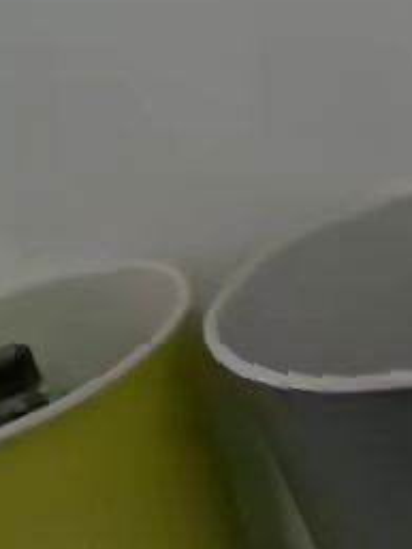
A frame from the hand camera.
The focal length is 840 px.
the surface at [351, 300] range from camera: 0.448 meters
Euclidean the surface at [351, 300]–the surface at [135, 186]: 0.140 meters
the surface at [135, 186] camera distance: 0.488 meters
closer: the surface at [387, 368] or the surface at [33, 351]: The surface at [387, 368]
